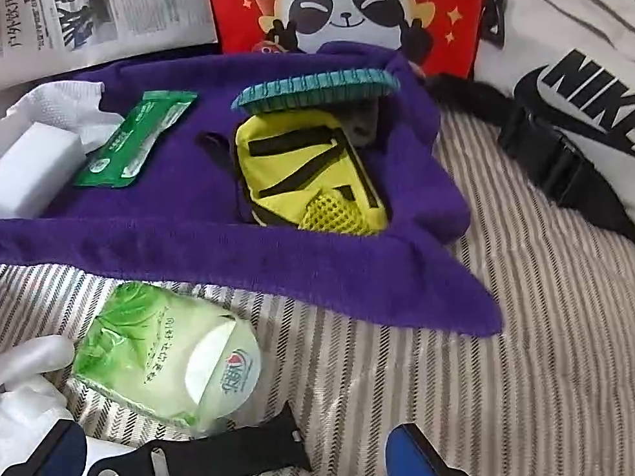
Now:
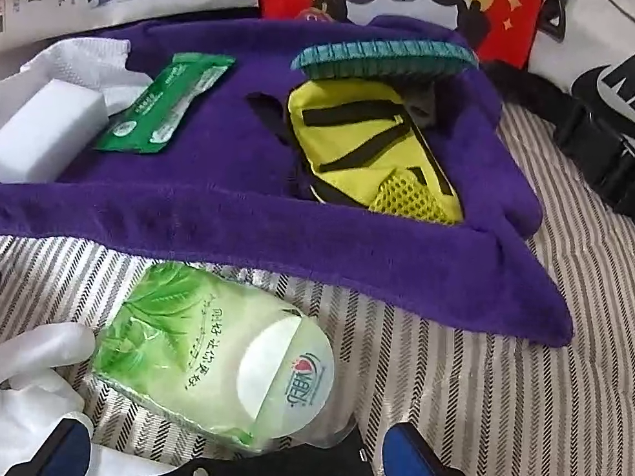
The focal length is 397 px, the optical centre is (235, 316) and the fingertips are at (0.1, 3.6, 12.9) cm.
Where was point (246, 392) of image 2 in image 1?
[192, 383]
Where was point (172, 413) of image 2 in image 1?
[133, 403]
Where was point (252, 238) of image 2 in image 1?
[202, 258]
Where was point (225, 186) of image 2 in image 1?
[183, 215]
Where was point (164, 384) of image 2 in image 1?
[128, 381]
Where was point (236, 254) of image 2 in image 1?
[190, 272]
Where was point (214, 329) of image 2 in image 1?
[167, 335]
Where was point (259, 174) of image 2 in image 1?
[212, 201]
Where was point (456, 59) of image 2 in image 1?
[378, 84]
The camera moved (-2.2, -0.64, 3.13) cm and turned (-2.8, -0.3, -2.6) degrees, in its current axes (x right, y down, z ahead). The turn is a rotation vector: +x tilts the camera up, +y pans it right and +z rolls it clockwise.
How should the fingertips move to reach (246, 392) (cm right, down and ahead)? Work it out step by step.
Same point in image 1: (192, 383)
Lens distortion: small
Without the rotation = (192, 383) rotated by (2.8, 0.3, 2.6) degrees = (192, 361)
Disparity in x = 192 - 246 = -54 px
Pixels from centre = 192 - 235 = -43 px
Depth = (focal length * move right - pixels from centre * move ahead) / disparity = (397 * (-2.2) - (-43) * 3.13) / (-54) = (-873.4 - (-134.59)) / (-54) = -738.81 / (-54) = 13.7 cm
Right of the camera = (x - centre x) * depth / focal length = (246 - 235) * 13.7 / 397 = 0.4 cm
Down from the camera = (y - centre y) * depth / focal length = (392 - 316) * 13.7 / 397 = 2.6 cm
From the fingertips = (right, down, depth) - fingertips = (0.4, 2.6, 13.7) - (0.1, 3.6, 12.9) = (0.3, -1.0, 0.8) cm
Between the fingers? maybe
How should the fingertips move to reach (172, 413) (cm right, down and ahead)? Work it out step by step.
Same point in image 1: (133, 403)
Lens distortion: too large to triangulate
Depth ≈ 13.4 cm
Right of the camera = (x - centre x) * depth / focal length = (172 - 235) * 13.4 / 397 = -2.1 cm
Down from the camera = (y - centre y) * depth / focal length = (413 - 316) * 13.4 / 397 = 3.3 cm
From the fingertips = (right, down, depth) - fingertips = (-2.1, 3.3, 13.4) - (0.1, 3.6, 12.9) = (-2.2, -0.3, 0.5) cm
Between the fingers? maybe
